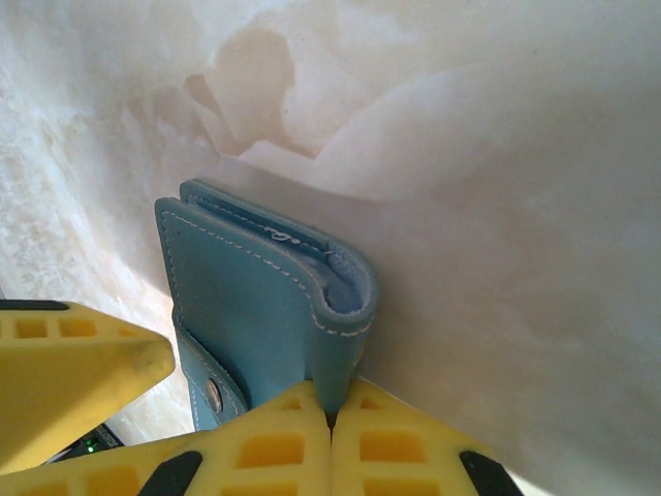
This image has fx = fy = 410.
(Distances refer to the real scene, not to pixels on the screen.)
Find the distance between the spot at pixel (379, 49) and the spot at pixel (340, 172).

2.4 cm

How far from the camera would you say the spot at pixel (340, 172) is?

8.2 cm

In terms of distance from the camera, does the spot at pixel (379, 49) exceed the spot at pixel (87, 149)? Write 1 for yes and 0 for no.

0

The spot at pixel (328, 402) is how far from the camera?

7.9 cm

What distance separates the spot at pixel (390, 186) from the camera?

7.5 cm

